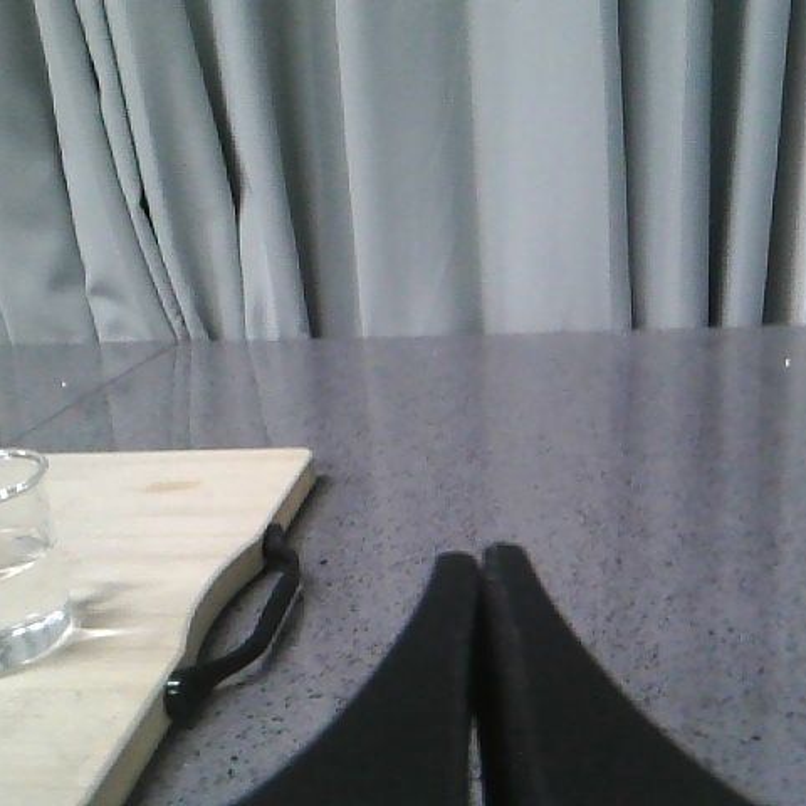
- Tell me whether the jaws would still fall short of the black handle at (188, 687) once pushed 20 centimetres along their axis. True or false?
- False.
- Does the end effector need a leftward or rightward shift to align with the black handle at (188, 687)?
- Left.
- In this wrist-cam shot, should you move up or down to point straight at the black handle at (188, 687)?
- Down.
